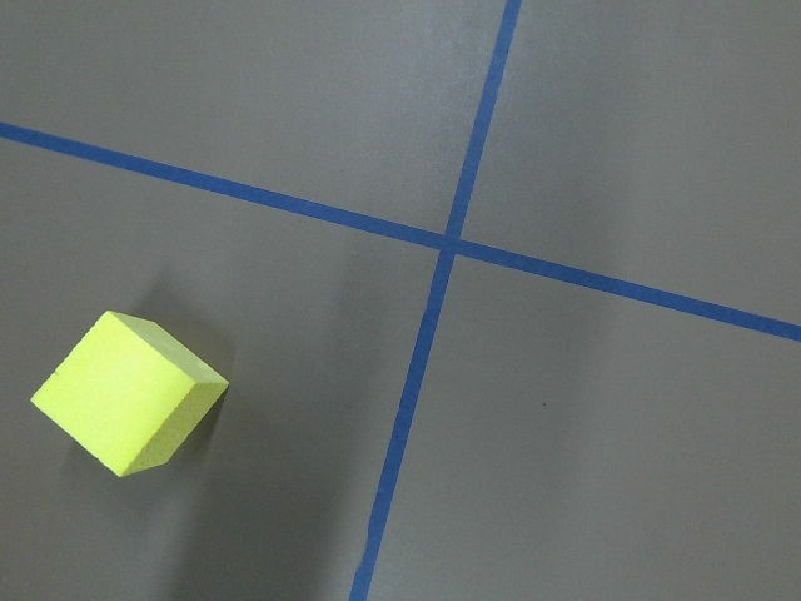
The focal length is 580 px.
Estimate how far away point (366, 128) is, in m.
0.38
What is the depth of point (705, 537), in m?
0.35
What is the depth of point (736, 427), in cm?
35.8
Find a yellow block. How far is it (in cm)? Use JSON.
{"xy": [132, 391], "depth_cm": 29.4}
